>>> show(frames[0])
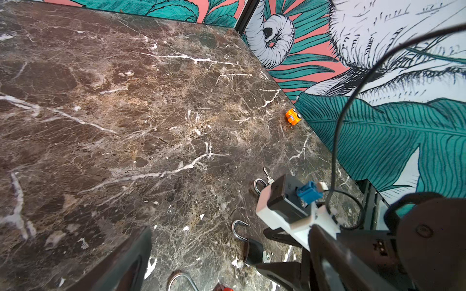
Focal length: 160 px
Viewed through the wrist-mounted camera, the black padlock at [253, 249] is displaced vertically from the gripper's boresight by 16.5 cm down.
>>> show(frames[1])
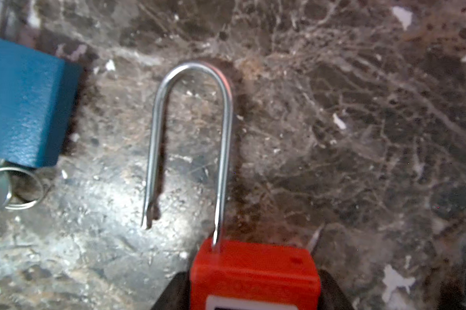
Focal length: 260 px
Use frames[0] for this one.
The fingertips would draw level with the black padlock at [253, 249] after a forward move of 9.2 cm.
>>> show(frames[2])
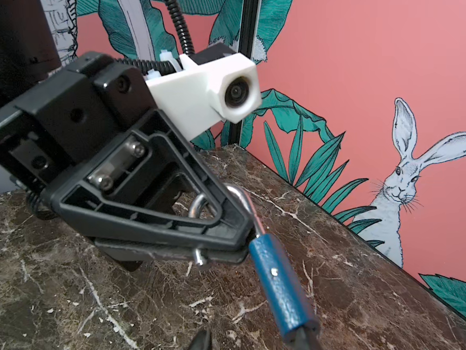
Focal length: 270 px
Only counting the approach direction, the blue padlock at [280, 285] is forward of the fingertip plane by 0.9 cm.
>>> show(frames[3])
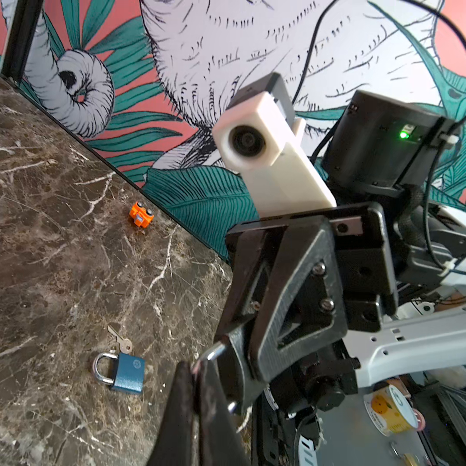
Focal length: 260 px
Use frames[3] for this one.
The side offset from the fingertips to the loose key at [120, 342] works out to 9.4 cm left.
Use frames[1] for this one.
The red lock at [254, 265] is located 2.0 cm from the end effector's fingertips.
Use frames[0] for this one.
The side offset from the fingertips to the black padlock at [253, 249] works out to 4.1 cm right.
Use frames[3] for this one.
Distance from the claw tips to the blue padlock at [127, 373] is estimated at 25.2 cm.
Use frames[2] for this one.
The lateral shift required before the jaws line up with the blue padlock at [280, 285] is 1.1 cm right.
